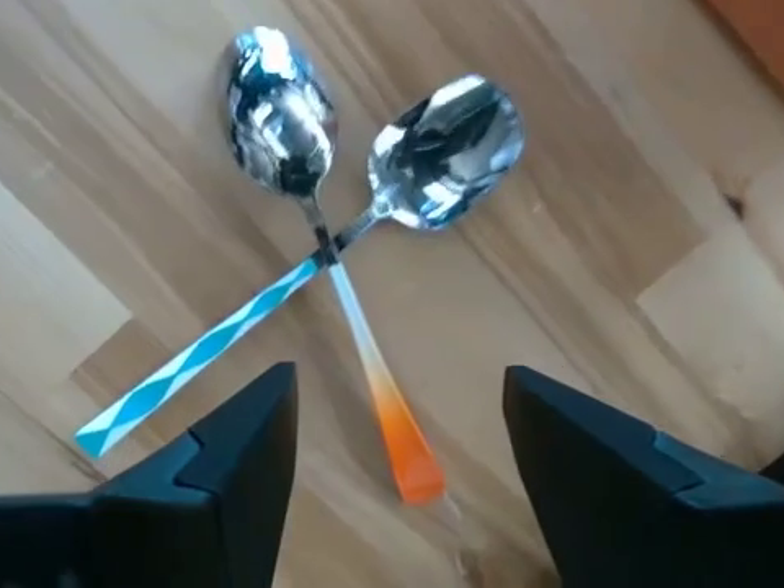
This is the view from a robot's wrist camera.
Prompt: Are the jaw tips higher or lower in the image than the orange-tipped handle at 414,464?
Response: The jaw tips are higher in the image.

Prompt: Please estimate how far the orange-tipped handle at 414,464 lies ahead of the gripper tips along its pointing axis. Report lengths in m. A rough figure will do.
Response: Something like 0.06 metres.

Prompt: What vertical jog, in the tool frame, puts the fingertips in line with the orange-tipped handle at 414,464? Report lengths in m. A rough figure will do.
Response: For the arm to point straight at the orange-tipped handle at 414,464, its up/down shift in the gripper's own frame is 0.07 metres down.

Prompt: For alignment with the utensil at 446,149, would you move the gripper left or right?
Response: Easy: right.

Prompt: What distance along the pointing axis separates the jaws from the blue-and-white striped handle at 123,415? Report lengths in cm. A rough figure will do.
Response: I'd say 5 centimetres.

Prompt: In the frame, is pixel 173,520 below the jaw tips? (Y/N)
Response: Y.

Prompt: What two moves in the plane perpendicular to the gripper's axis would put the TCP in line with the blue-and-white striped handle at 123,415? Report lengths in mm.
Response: Shift 90 millimetres to the left and 42 millimetres down.

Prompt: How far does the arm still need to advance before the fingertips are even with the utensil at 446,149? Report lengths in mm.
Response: Still 70 millimetres.

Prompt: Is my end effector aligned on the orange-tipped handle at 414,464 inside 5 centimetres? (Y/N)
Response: N.

